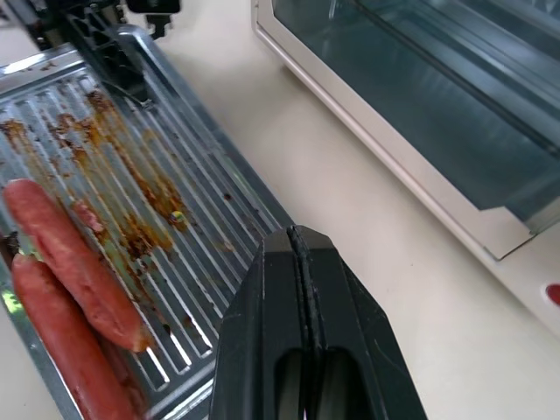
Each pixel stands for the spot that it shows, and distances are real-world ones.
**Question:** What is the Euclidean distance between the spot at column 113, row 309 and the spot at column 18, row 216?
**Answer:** roughly 2.9 in

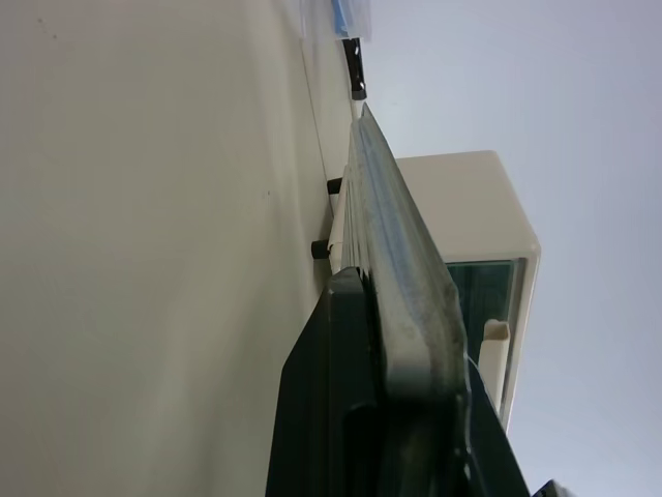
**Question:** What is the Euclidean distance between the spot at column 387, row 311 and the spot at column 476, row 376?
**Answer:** roughly 0.7 in

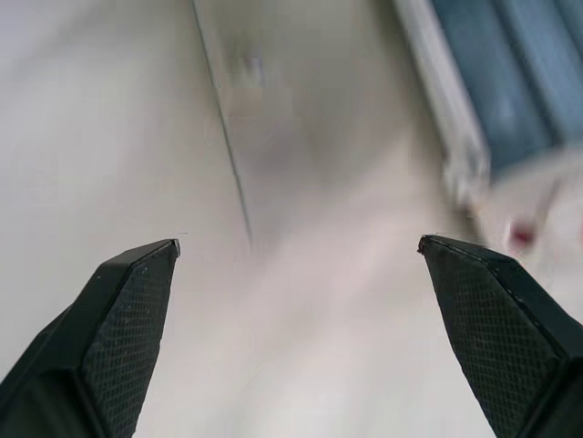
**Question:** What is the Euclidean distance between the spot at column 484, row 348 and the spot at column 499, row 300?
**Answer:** roughly 0.5 in

